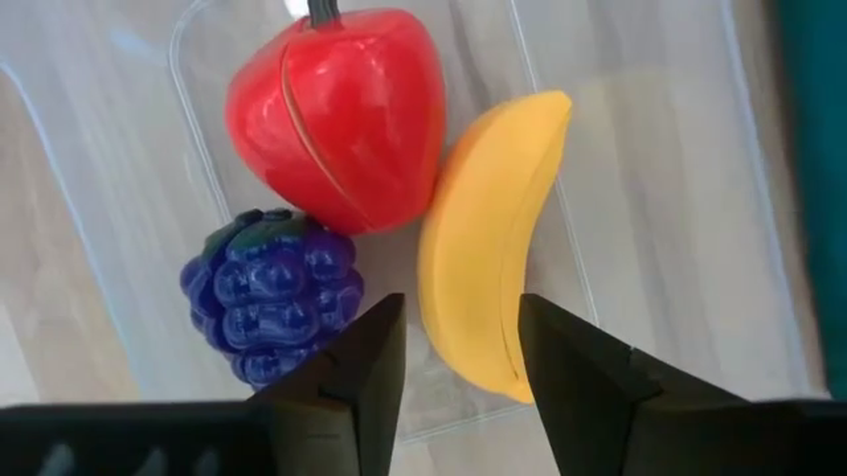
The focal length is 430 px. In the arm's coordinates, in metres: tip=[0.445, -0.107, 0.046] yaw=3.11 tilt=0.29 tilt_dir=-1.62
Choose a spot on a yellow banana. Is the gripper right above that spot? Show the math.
Yellow banana: pixel (490, 251)
Spot straight below the gripper: (461, 302)
Error right in the picture ~ 0.009 m
Error up in the picture ~ 0.014 m
Picture right, in the arm's axes = (cos(yaw), sin(yaw)) = (cos(3.11), sin(3.11)) = (-1.000, 0.032)
Picture up, in the arm's axes = (-sin(yaw), cos(yaw)) = (-0.032, -1.000)
Move = error right * picture right + error up * picture up = 0.009 * (-1.000, 0.032) + 0.014 * (-0.032, -1.000) = (-0.009, -0.014) m
Goal = tip + move = (0.445, -0.107) + (-0.009, -0.014) = (0.436, -0.121) m
Distance to move = sqrt((-0.009)**2 + (-0.014)**2) = 0.017 m
Lined up (within 0.02 m)? 0.017 < 0.02, so yes
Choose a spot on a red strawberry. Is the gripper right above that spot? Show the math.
Red strawberry: pixel (338, 113)
Spot straight below the gripper: (461, 302)
Error right in the picture ~ -0.031 m
Error up in the picture ~ 0.050 m
Picture right, in the arm's axes = (cos(yaw), sin(yaw)) = (cos(3.11), sin(3.11)) = (-1.000, 0.032)
Picture up, in the arm's axes = (-sin(yaw), cos(yaw)) = (-0.032, -1.000)
Move = error right * picture right + error up * picture up = -0.031 * (-1.000, 0.032) + 0.050 * (-0.032, -1.000) = (0.029, -0.051) m
Goal = tip + move = (0.445, -0.107) + (0.029, -0.051) = (0.474, -0.158) m
Distance to move = sqrt(0.029**2 + (-0.051)**2) = 0.059 m
Lined up (within 0.02 m)? 0.059 >= 0.02, so no
